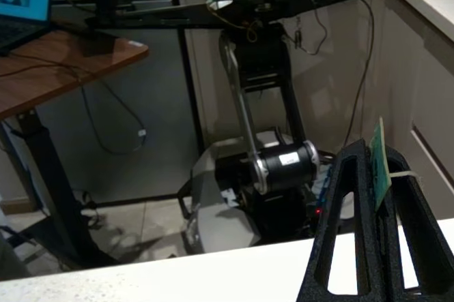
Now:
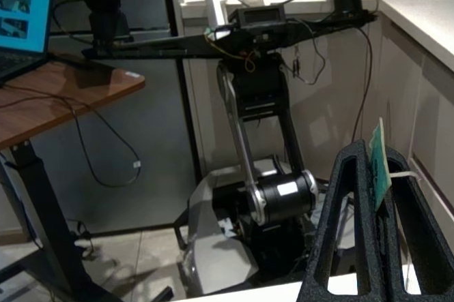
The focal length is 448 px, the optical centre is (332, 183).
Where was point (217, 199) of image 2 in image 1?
[220, 170]
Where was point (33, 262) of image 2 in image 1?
[41, 230]
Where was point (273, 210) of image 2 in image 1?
[275, 180]
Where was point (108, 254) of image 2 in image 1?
[113, 223]
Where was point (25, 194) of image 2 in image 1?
[32, 162]
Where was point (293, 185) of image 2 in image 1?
[295, 155]
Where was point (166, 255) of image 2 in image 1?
[170, 224]
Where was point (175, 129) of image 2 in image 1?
[178, 100]
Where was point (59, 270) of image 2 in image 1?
[67, 237]
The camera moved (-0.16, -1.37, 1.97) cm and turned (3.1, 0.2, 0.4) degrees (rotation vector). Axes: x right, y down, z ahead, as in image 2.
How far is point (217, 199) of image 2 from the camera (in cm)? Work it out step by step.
Same point in image 1: (220, 170)
Lens distortion: small
With the camera's turn undone = (220, 170) rotated by (-3.1, -0.2, -0.4) degrees = (218, 195)
Disparity in y = 195 − 199 = -4 px, too small to triangulate
Depth by eye ≈ 150.5 cm
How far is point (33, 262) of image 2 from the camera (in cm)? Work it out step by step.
Same point in image 1: (41, 230)
Lens distortion: small
With the camera's turn undone = (41, 230) rotated by (-3.1, -0.2, -0.4) degrees = (37, 257)
Disparity in y = 257 − 262 = -5 px, too small to triangulate
Depth by eye ≈ 142.6 cm
